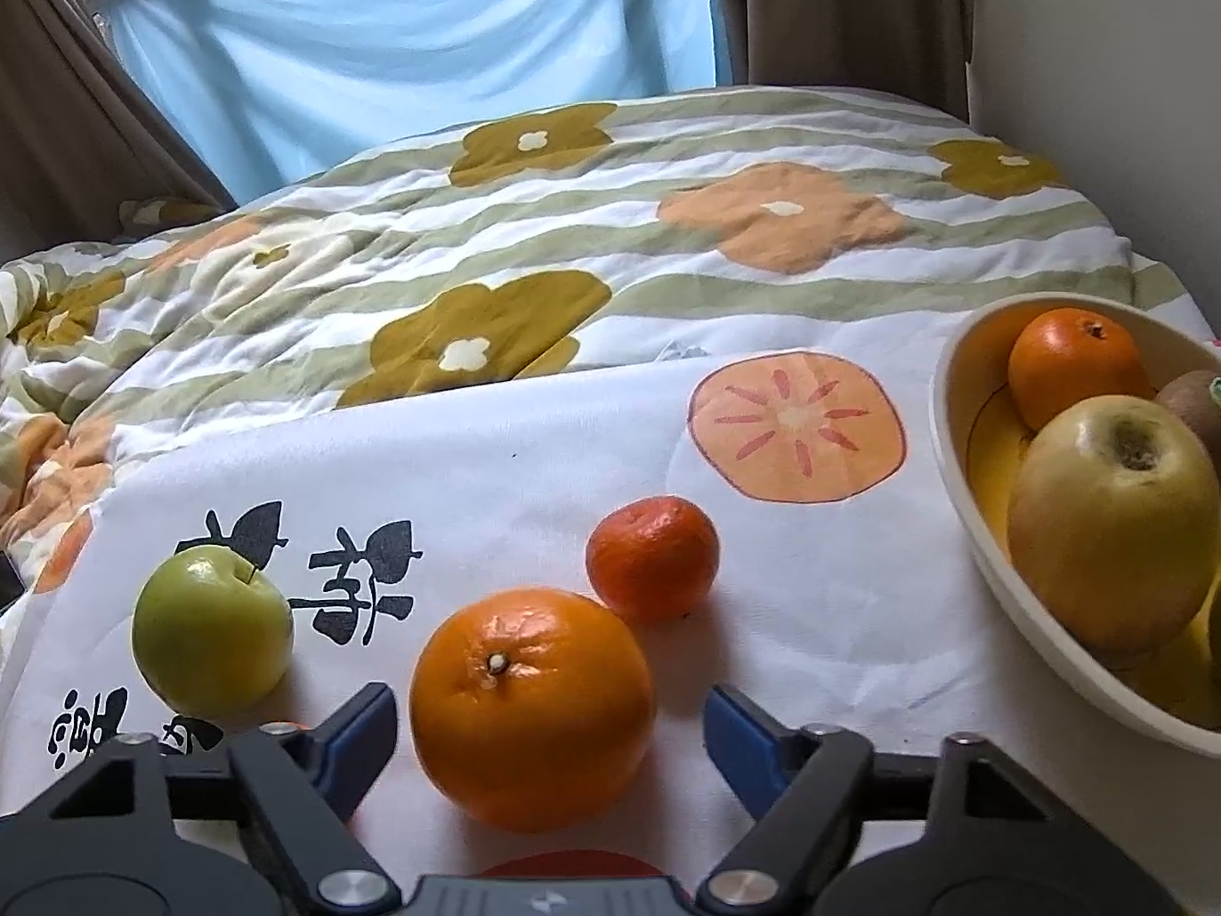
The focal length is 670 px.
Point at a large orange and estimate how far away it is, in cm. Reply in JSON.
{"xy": [534, 692], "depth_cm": 12.0}
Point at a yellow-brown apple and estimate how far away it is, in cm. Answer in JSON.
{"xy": [1103, 507], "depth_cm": 12.1}
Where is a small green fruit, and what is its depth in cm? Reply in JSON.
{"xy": [213, 628], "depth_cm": 18.1}
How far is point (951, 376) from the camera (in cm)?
18.8
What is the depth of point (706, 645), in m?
0.19
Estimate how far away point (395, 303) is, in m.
0.73
